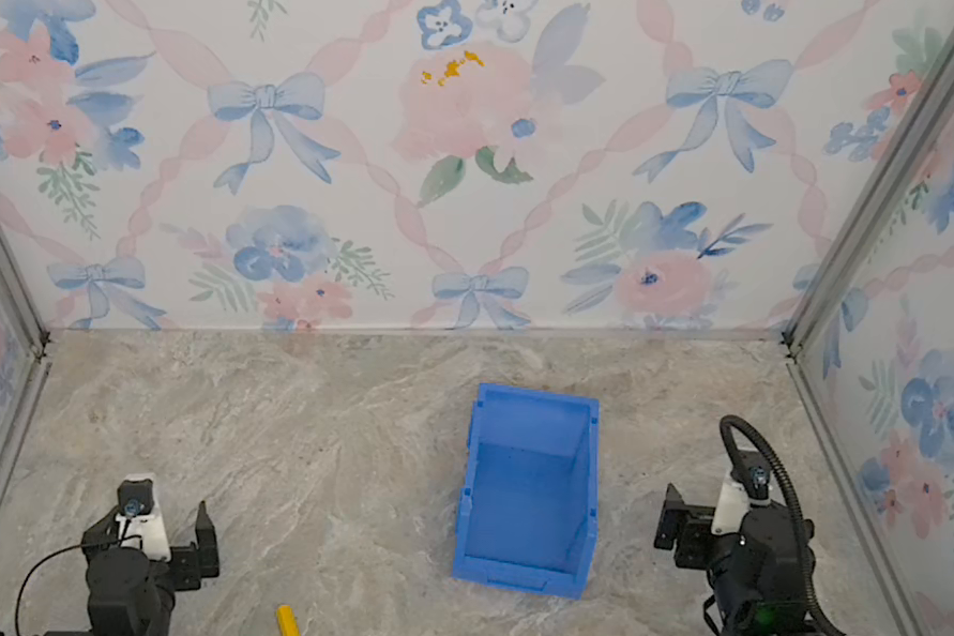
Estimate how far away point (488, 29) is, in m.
0.909
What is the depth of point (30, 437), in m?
1.115
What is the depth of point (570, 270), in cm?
117.1
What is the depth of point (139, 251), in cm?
114.5
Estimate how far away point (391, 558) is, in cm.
98.8
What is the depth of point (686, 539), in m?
0.835
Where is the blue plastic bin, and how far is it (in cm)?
(532, 472), 106.4 cm
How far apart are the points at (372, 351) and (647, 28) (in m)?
0.552
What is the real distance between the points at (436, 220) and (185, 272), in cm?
37.3
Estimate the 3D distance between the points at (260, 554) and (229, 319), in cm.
41.0
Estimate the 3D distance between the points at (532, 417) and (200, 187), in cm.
56.1
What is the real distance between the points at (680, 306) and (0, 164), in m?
0.985
